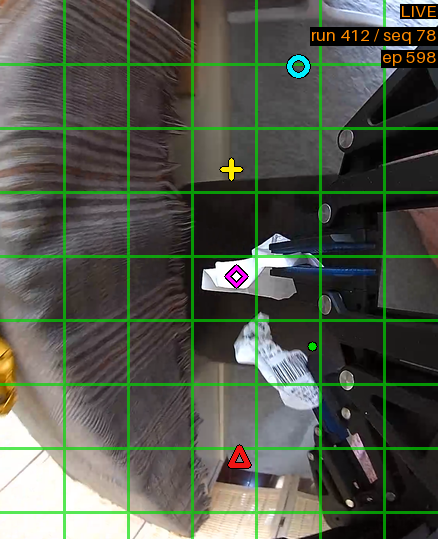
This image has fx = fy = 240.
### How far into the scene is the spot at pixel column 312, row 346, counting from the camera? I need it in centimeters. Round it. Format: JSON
{"result_cm": 22}

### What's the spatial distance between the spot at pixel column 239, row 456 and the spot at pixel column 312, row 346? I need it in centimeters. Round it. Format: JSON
{"result_cm": 75}

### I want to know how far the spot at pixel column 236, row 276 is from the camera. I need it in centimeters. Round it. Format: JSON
{"result_cm": 12}

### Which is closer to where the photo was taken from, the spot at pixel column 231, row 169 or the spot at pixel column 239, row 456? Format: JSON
{"result": "spot at pixel column 231, row 169"}

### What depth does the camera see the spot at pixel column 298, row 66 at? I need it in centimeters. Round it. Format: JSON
{"result_cm": 31}

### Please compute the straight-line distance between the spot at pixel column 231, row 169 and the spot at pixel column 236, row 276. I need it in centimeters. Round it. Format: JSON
{"result_cm": 34}

